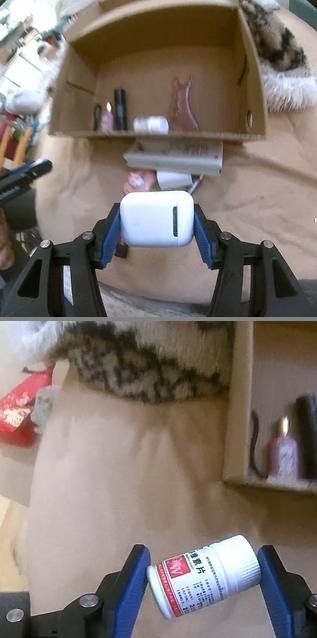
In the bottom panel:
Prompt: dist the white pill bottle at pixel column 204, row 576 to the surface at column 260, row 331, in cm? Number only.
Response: 24

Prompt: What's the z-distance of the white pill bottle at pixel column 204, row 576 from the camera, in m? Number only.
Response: 0.10

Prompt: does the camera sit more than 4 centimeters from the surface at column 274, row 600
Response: Yep.

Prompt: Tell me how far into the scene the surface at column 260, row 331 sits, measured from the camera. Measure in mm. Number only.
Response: 223

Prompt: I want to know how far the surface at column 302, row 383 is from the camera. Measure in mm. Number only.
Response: 215

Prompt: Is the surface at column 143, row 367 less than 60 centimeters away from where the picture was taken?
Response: Yep.

